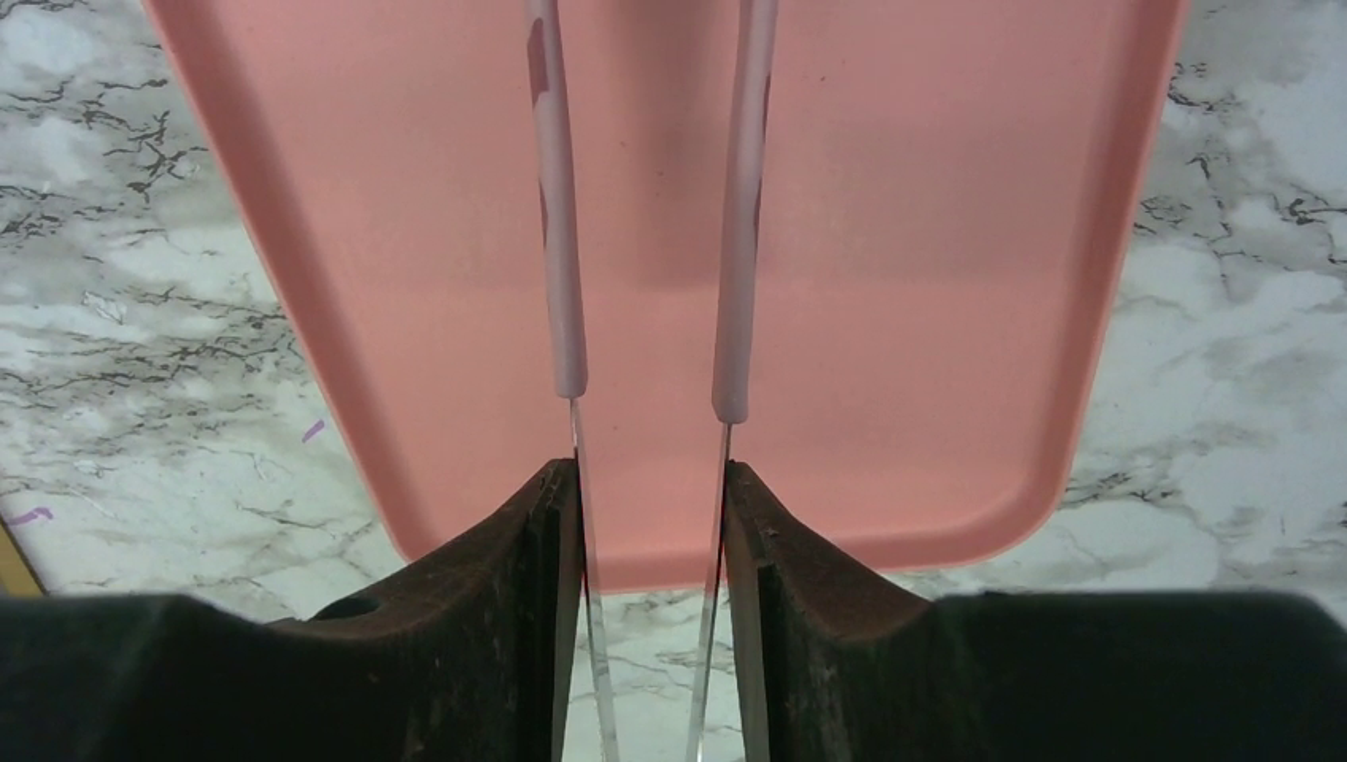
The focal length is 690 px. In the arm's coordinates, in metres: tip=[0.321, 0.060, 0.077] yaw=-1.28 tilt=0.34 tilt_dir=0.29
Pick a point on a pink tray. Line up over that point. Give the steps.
Pink tray: at (966, 110)
Spot straight below the gripper: (660, 342)
Error right in the image ~ 0.076 m
Error up in the image ~ 0.064 m
Image right, in the arm's axes = (cos(yaw), sin(yaw)) = (cos(-1.28), sin(-1.28)) = (0.287, -0.958)
Image up, in the arm's axes = (-sin(yaw), cos(yaw)) = (0.958, 0.287)
Move = error right * image right + error up * image up = 0.076 * (0.287, -0.958) + 0.064 * (0.958, 0.287) = (0.083, -0.054) m
Goal = tip + move = (0.321, 0.060) + (0.083, -0.054) = (0.404, 0.006) m
Length of the move = sqrt(0.083**2 + (-0.054)**2) = 0.099 m
Lined up before moving (within 0.02 m)? 0.099 >= 0.02, so no
